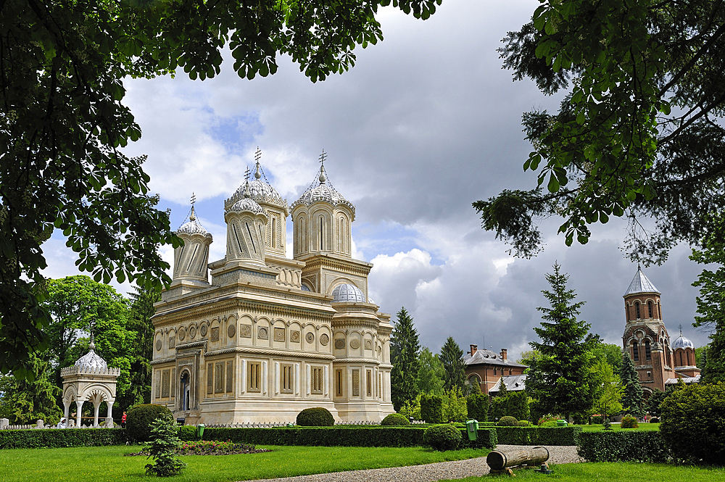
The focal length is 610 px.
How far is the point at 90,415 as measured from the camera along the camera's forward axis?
44062 millimetres

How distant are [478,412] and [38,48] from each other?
144 ft

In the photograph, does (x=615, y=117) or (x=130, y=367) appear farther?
(x=130, y=367)

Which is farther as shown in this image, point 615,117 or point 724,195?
point 724,195

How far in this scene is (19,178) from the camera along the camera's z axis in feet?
19.8

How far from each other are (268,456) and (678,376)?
210 feet

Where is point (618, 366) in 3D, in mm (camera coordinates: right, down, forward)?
(26487, 12999, 62812)

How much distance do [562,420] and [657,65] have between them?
2058cm

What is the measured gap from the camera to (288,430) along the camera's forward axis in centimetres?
2270

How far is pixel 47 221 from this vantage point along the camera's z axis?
6965mm

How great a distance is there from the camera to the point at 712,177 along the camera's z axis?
28.2 feet

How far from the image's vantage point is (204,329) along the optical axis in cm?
3175

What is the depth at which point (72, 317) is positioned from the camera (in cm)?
3838

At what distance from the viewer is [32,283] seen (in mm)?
5988

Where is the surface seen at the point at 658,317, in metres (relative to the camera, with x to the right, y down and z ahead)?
(31.40, 8.07, 64.25)

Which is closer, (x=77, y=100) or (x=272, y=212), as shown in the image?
(x=77, y=100)

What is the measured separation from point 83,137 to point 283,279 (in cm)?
2987

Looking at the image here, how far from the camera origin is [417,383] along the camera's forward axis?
50844 millimetres

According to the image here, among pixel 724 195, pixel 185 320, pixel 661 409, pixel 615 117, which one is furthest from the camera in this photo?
pixel 185 320

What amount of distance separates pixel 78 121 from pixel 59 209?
1053mm

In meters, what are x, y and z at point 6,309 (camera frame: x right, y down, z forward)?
(-2.87, 0.55, 4.88)

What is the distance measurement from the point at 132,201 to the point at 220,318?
24271 millimetres

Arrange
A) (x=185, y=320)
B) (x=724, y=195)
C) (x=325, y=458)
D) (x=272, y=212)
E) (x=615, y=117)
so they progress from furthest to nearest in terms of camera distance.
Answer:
1. (x=272, y=212)
2. (x=185, y=320)
3. (x=325, y=458)
4. (x=724, y=195)
5. (x=615, y=117)
